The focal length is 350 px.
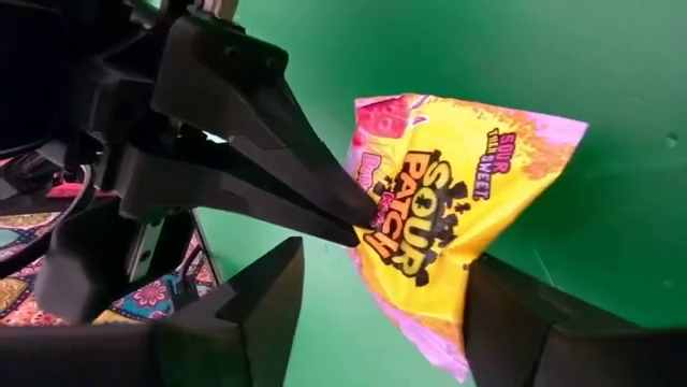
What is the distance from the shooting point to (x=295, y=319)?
9.3 centimetres

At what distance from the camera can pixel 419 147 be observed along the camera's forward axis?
109mm

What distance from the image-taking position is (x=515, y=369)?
0.071 meters

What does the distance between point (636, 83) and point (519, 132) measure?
36mm

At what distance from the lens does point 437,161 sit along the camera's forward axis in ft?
0.337

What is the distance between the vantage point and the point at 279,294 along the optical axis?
7.7cm

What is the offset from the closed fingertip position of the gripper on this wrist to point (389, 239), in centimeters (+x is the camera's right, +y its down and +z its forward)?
(0.4, -0.4, 0.1)

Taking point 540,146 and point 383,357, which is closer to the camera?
point 540,146

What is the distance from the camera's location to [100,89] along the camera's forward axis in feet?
0.352

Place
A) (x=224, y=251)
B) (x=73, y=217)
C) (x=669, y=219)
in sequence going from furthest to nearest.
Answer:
(x=224, y=251)
(x=73, y=217)
(x=669, y=219)

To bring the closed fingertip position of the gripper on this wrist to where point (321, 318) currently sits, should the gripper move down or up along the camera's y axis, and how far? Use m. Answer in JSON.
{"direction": "down", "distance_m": 0.056}

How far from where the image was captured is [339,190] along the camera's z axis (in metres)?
0.114

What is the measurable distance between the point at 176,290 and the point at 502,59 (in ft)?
0.958

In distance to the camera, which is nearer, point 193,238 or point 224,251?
point 224,251

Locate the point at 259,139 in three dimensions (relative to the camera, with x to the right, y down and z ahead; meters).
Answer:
(-0.027, -0.017, 0.113)

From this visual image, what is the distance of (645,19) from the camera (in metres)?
0.090

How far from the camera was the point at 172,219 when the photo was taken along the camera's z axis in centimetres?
17.0

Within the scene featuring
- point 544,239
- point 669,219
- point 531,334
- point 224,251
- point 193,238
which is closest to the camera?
point 531,334

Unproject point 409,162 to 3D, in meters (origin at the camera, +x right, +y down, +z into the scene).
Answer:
(0.021, -0.010, 0.110)

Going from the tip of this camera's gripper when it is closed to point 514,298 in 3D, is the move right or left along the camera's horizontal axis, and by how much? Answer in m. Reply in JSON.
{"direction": "right", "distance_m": 0.024}

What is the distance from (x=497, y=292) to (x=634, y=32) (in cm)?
7.9

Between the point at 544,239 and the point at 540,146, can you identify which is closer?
the point at 540,146

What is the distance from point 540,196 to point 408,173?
1.71 inches

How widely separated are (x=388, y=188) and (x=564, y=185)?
5.4 centimetres

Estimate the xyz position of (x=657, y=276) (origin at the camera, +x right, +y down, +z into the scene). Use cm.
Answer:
(8.3, 2.2, 9.1)

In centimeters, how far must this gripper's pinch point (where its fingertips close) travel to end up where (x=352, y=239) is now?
1.1
